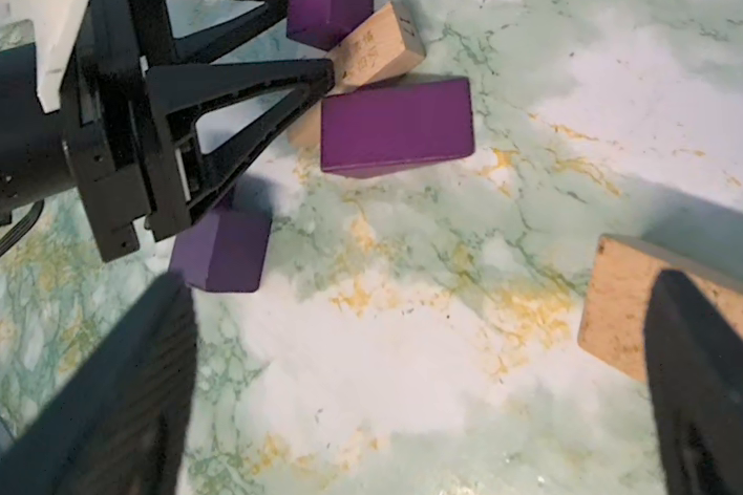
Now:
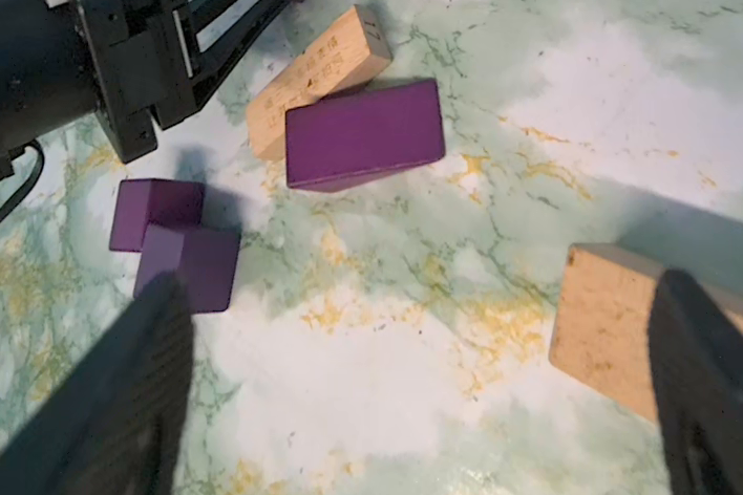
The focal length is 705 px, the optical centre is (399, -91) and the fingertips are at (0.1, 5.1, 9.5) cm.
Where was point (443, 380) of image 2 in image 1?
[470, 362]
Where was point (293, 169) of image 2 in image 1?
[328, 155]
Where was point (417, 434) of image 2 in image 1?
[443, 413]
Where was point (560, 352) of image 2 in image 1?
[589, 336]
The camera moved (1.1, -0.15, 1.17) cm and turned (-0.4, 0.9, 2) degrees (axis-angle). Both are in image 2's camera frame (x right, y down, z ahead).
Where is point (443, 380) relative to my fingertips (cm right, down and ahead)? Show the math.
Same point in image 1: (470, 362)
Lens distortion: small
With the camera's turn undone = (470, 362) rotated by (0.4, -0.9, -2) degrees = (474, 352)
Disparity in x = 474 - 443 = 31 px
Pixels from centre = 474 - 399 = 75 px
Depth = (focal length * move right - pixels from centre * move ahead) / disparity = (705 * 1.1 - 75 * 1.17) / 31 = (775.5 - 87.75) / 31 = 687.75 / 31 = 22.2 cm
Right of the camera ~ 1.4 cm
Down from the camera ~ 13.9 cm
Offset = (right, down, depth) - fingertips = (1.4, 13.9, 22.2) - (0.1, 5.1, 9.5) = (1.3, 8.8, 12.7) cm
Between the fingers? no
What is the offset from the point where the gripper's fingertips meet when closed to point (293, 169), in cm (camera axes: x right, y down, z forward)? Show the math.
Same point in image 1: (328, 155)
Lens distortion: small
With the camera's turn undone = (328, 155) rotated by (0.4, -0.9, -2) degrees = (326, 152)
Disparity in x = 326 - 293 = 33 px
Pixels from centre = 326 - 399 = -73 px
Depth = (focal length * move right - pixels from centre * move ahead) / disparity = (705 * 1.1 - (-73) * 1.17) / 33 = (775.5 - (-85.41)) / 33 = 860.91 / 33 = 26.1 cm
Right of the camera ~ -3.9 cm
Down from the camera ~ 9.0 cm
Offset = (right, down, depth) - fingertips = (-3.9, 9.0, 26.1) - (0.1, 5.1, 9.5) = (-4.0, 3.9, 16.6) cm
Between the fingers? no
